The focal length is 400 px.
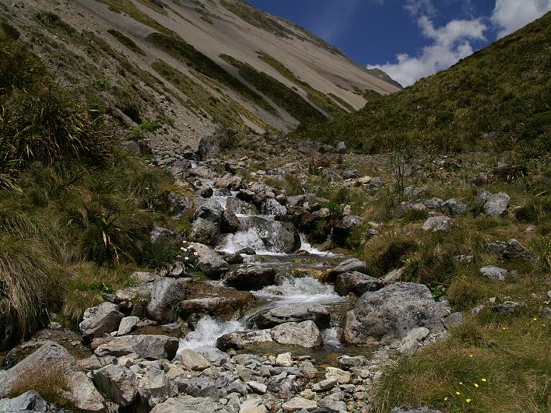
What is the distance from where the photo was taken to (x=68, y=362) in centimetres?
453

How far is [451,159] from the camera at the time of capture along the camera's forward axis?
18.3 meters

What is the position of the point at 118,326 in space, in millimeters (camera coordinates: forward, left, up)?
(6559, 2575, -1966)

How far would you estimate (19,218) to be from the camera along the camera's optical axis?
24.0 feet

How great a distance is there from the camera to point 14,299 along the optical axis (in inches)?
230

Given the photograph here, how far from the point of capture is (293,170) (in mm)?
18412

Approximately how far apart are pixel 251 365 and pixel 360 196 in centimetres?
992

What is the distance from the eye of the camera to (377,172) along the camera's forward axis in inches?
705

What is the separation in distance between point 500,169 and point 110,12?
73101mm

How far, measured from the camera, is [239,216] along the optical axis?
1394 centimetres

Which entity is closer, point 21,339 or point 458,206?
point 21,339

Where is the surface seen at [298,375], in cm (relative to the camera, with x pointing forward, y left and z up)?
(500, -28, -209)

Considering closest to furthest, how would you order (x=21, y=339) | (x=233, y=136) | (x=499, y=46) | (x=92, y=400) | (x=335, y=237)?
1. (x=92, y=400)
2. (x=21, y=339)
3. (x=335, y=237)
4. (x=233, y=136)
5. (x=499, y=46)

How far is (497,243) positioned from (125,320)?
23.8 feet

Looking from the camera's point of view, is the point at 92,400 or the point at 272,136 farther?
the point at 272,136

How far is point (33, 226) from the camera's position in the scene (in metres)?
7.40

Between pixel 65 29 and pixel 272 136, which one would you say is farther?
pixel 65 29

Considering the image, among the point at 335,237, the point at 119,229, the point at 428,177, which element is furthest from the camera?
the point at 428,177

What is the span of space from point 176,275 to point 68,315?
2679 mm

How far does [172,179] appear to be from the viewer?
14.5 m

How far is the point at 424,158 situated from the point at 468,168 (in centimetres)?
341

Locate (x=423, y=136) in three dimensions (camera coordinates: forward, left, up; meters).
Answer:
(22.94, -8.36, 3.96)

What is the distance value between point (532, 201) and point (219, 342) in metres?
8.40
